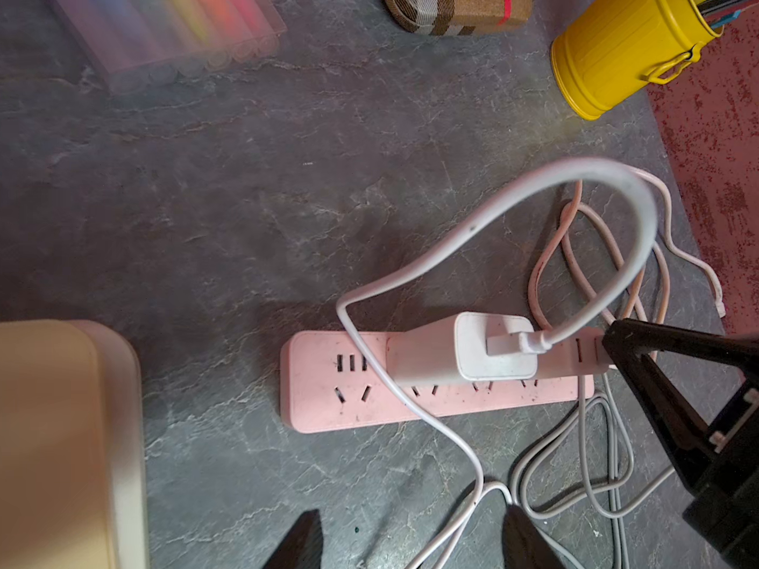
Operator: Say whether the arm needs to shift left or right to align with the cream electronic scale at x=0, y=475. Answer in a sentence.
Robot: The cream electronic scale at x=0, y=475 is positioned to the gripper's left.
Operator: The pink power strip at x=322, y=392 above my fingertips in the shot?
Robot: Yes.
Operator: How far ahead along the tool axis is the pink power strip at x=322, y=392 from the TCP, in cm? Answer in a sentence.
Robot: The gripper's remaining advance to be level with the pink power strip at x=322, y=392 is 7.4 centimetres.
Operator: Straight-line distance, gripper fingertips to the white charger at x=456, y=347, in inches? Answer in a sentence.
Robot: The white charger at x=456, y=347 lies roughly 2.5 inches from the fingertips.
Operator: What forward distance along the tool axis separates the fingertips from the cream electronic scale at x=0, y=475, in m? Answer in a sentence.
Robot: The approach depth from the fingertips to the cream electronic scale at x=0, y=475 is about 0.014 metres.
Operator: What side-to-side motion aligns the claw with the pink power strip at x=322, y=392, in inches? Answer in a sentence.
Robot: With respect to the gripper tips, the lateral displacement of the pink power strip at x=322, y=392 is 1.6 inches left.
